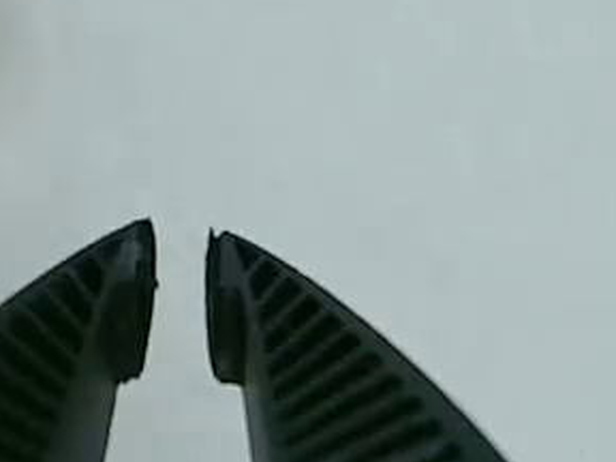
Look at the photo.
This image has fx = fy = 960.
- Which one is more in the foreground, the spot at (482,118) or the spot at (1,270)?
- Looks like the spot at (1,270).
- How much further from the lens than the spot at (381,28) is the spot at (567,223)?
- 0.042 m more distance.
- Give me the depth of the spot at (178,272).
- Its depth is about 0.180 m.
- Calculate the distance from the spot at (469,63) to the spot at (482,118).
- approx 0.013 m
- Say the depth of the spot at (392,208).
- The camera is 0.196 m from the spot at (392,208).
- Estimate the camera's range to the spot at (469,63).
- 0.193 m, roughly.
